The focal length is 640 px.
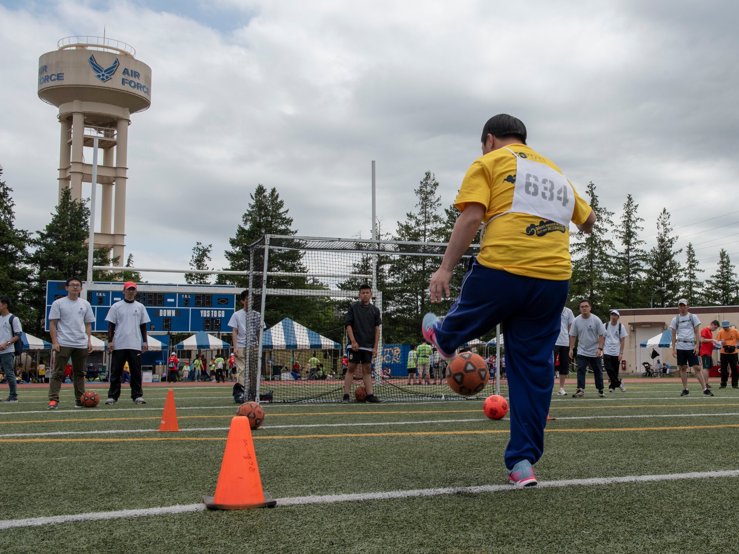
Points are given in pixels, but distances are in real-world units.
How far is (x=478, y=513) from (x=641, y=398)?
9.78 meters

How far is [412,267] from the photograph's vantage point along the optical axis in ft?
95.7

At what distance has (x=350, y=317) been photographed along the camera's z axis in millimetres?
10747

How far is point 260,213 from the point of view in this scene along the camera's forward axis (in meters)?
58.7

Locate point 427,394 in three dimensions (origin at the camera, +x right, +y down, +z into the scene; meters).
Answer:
(1.11, 2.29, 12.48)

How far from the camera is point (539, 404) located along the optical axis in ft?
11.8

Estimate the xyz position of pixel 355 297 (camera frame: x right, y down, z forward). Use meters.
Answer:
(-0.32, 0.47, 14.47)

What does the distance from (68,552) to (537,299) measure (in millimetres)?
2546

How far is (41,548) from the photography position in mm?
2457

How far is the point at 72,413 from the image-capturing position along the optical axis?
851 centimetres

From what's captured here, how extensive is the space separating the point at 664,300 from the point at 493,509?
7179cm

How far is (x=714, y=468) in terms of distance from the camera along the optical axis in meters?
4.09

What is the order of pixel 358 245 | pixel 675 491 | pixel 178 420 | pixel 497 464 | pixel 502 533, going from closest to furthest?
pixel 502 533 < pixel 675 491 < pixel 497 464 < pixel 178 420 < pixel 358 245

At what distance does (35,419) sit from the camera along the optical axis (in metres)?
7.69

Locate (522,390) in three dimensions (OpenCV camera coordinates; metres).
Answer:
(0.86, 0.64, 3.63)

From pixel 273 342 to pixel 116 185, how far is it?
44885mm

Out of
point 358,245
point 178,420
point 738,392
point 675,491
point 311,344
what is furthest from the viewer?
point 311,344

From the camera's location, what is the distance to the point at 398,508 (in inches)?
121

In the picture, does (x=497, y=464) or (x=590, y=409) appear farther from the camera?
(x=590, y=409)

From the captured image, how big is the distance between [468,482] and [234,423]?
1382mm

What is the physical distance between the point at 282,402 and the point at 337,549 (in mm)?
8857

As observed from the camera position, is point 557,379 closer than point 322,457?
No

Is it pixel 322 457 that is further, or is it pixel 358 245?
pixel 358 245
